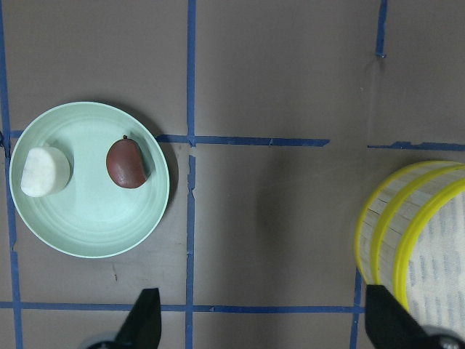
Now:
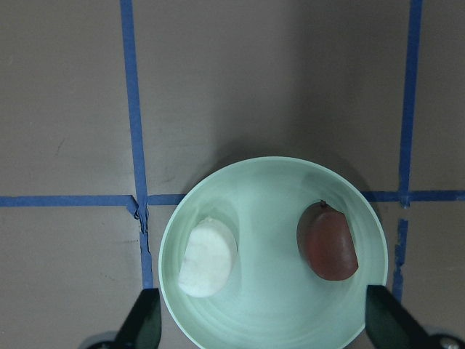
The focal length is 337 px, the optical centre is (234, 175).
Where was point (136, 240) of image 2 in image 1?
[3, 162]
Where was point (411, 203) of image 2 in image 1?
[196, 144]
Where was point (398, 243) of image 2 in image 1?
[189, 173]
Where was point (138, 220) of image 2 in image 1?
[3, 148]
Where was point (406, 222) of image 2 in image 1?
[194, 157]
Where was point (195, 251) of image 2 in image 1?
[31, 164]
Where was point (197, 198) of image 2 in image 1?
[40, 131]
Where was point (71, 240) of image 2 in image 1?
out of view
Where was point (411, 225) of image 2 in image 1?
[197, 160]
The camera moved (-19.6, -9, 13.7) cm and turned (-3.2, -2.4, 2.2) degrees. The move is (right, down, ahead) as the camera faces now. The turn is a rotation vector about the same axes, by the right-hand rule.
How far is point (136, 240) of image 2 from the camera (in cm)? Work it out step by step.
In image 1: (3, 162)
Lens distortion: small
With the camera's turn undone = (3, 162) rotated by (3.2, 2.4, -2.2) degrees = (22, 152)
Parallax in x = 22 - 136 = -114 px
Pixels from centre = 22 - 234 = -212 px
Depth = (focal length * move right - pixels from centre * move ahead) / parallax = (337 * (-19.6) - (-212) * 13.7) / (-114) = (-6605.2 - (-2904.4)) / (-114) = -3700.8 / (-114) = 32.5 cm
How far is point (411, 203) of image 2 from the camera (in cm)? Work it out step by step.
In image 1: (196, 144)
Lens distortion: small
With the camera's turn undone = (196, 144) rotated by (3.2, 2.4, -2.2) degrees = (209, 126)
Parallax in x = 209 - 411 = -202 px
Pixels from centre = 209 - 234 = -25 px
Depth = (focal length * move right - pixels from centre * move ahead) / parallax = (337 * (-19.6) - (-25) * 13.7) / (-202) = (-6605.2 - (-342.5)) / (-202) = -6262.7 / (-202) = 31.0 cm
